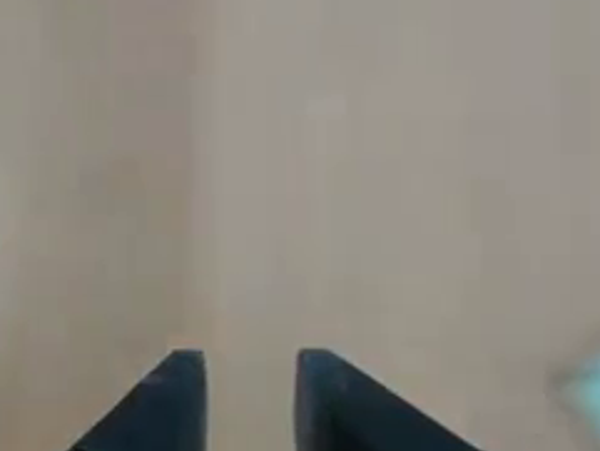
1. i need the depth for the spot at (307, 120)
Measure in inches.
Its depth is about 8.4 inches.
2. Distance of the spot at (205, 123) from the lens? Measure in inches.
8.2 inches, roughly.
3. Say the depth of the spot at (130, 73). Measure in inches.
Depth: 8.1 inches.
